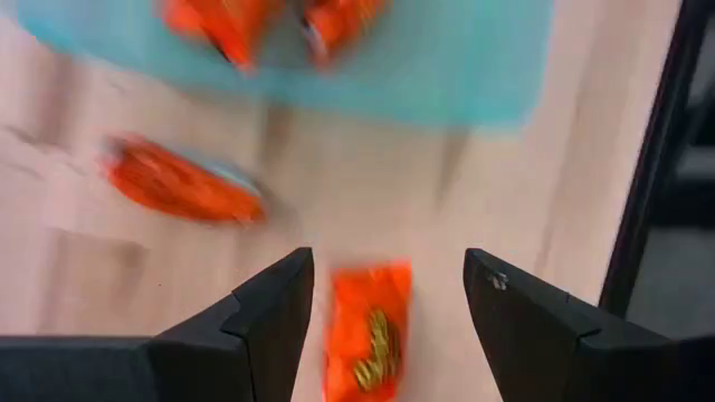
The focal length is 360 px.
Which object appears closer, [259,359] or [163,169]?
[259,359]

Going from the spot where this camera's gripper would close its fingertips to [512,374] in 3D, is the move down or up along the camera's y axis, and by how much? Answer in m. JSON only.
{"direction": "down", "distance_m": 0.019}

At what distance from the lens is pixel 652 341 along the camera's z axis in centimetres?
5.8

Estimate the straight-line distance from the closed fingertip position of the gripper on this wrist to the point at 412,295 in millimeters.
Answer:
116

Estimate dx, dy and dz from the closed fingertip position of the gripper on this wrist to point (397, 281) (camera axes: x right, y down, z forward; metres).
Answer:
(0.011, 0.025, 0.094)

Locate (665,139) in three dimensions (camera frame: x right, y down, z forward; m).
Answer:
(0.199, -0.043, 0.234)

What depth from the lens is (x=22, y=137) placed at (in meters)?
0.18

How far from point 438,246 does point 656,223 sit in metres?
0.15

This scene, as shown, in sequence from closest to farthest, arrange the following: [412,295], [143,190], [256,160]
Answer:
[143,190] < [256,160] < [412,295]

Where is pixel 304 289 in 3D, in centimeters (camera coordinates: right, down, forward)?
(-1.4, 2.2, 9.2)

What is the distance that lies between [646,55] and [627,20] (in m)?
0.03

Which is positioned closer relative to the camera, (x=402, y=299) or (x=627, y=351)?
(x=627, y=351)

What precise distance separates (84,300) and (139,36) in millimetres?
141

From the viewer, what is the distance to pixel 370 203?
20.9cm

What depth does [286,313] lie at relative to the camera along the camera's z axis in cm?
7.8

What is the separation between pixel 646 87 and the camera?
0.763 feet

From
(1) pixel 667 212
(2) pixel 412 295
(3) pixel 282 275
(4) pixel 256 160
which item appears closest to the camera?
(3) pixel 282 275

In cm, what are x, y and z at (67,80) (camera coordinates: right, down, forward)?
(-14.7, -6.2, 18.0)

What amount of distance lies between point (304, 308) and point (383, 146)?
132 mm

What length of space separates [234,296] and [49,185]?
0.17m

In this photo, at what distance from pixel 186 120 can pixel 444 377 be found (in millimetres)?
214

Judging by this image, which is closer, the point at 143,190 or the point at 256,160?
the point at 143,190

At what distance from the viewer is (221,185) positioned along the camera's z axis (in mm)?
183

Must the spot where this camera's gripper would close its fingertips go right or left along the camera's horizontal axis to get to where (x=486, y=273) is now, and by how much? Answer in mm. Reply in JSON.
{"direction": "right", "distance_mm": 21}

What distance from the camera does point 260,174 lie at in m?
0.20

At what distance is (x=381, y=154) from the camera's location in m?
0.21

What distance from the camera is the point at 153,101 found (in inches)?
7.36
